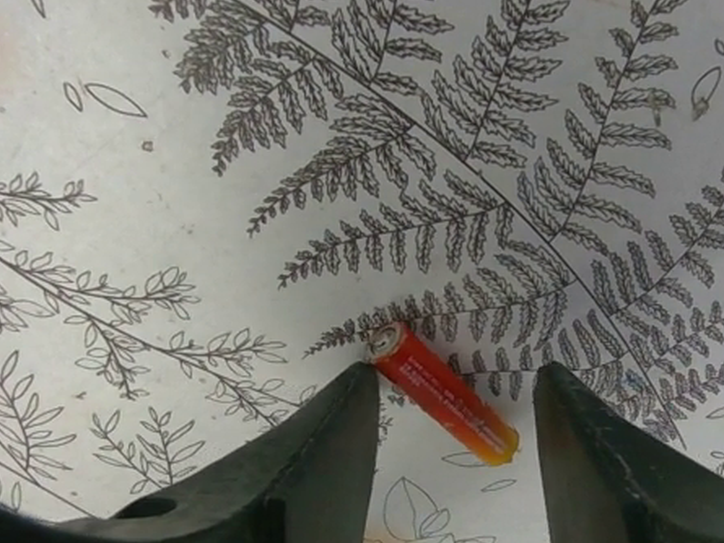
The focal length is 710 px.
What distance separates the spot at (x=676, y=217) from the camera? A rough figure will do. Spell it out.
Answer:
thirteen centimetres
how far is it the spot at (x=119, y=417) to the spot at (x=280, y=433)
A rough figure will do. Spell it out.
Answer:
seven centimetres
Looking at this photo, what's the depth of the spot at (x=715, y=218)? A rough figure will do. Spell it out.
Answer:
thirteen centimetres
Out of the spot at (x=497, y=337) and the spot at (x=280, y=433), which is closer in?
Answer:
the spot at (x=280, y=433)
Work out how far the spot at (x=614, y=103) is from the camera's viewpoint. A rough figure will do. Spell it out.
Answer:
twelve centimetres
